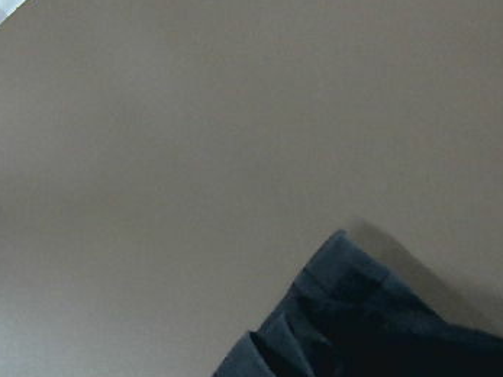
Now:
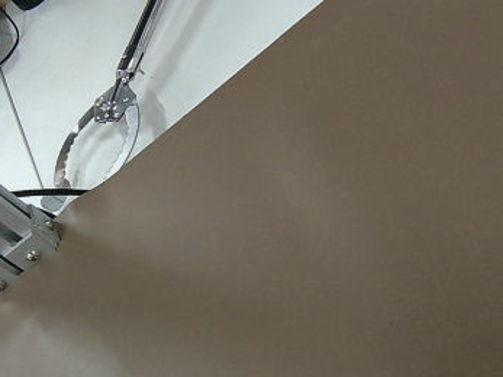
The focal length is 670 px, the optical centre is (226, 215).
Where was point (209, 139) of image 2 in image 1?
[43, 28]
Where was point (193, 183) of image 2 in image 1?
[26, 75]
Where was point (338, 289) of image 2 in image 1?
[178, 158]
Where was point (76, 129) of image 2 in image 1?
out of view
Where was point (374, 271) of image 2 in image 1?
[217, 134]
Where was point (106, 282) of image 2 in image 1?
out of view
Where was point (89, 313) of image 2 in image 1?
out of view
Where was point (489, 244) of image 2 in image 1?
[335, 85]
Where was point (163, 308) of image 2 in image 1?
out of view
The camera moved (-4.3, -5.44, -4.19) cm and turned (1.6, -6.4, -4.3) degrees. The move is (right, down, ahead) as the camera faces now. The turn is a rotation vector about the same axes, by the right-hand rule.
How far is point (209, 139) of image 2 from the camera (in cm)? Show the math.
Match in image 1: (43, 28)
Lens distortion: small
Corrected for the turn = (43, 28) rotated by (-1.6, 6.4, 4.3) degrees = (136, 42)
Parallax in y = 42 − 139 = -97 px
Pixels from centre = 42 − 215 = -173 px
Depth = (focal length × move down − pixels from centre × move ahead) ÷ parallax = (670 × (-5.44) − (-173) × (-4.19)) ÷ (-97) = (-3644.8 − 724.87) ÷ (-97) = -4369.67 ÷ (-97) = 45.0 cm
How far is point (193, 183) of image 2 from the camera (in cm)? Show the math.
Match in image 1: (26, 75)
Lens distortion: small
Corrected for the turn = (26, 75) rotated by (-1.6, 6.4, 4.3) degrees = (116, 86)
Parallax in y = 86 − 183 = -97 px
Pixels from centre = 86 − 215 = -129 px
Depth = (focal length × move down − pixels from centre × move ahead) ÷ parallax = (670 × (-5.44) − (-129) × (-4.19)) ÷ (-97) = (-3644.8 − 540.51) ÷ (-97) = -4185.31 ÷ (-97) = 43.1 cm
